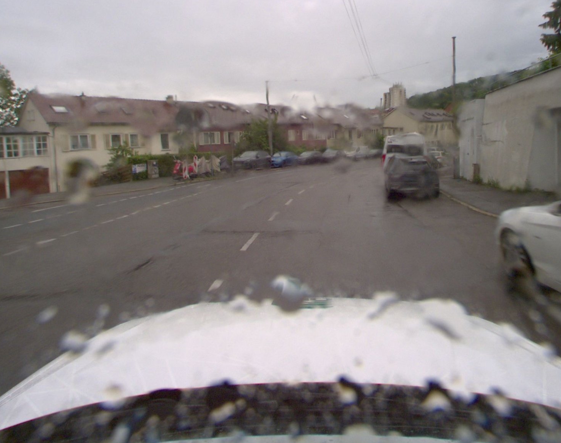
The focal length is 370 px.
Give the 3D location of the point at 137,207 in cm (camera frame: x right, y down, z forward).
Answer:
(-442, -49, 1187)

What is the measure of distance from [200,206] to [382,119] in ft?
217

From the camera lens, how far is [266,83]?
118 ft

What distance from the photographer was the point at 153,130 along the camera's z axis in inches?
1411

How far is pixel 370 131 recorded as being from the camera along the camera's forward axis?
63075 mm

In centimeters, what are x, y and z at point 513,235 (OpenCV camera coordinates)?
(275, 16, 432)

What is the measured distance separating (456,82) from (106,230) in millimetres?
28803

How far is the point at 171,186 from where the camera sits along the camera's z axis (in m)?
19.4

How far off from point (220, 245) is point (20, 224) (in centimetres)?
584

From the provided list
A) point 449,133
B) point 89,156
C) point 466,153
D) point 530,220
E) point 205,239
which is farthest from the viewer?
point 449,133

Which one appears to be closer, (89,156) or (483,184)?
(483,184)

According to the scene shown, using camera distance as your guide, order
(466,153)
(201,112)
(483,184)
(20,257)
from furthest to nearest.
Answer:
(201,112), (466,153), (483,184), (20,257)

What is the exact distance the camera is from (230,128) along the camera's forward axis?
44127mm

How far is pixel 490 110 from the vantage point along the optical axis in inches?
611

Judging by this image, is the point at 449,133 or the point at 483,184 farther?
the point at 449,133

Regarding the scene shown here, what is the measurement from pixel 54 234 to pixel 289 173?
20560 mm

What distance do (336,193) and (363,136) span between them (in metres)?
49.9

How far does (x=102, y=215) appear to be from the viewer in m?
10.4

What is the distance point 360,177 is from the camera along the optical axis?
25.7 metres

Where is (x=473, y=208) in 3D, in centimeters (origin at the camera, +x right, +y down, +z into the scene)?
(542, -37, 1020)

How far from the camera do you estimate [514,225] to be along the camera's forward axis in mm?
4233

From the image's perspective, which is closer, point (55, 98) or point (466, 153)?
point (466, 153)

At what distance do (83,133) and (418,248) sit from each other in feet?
112
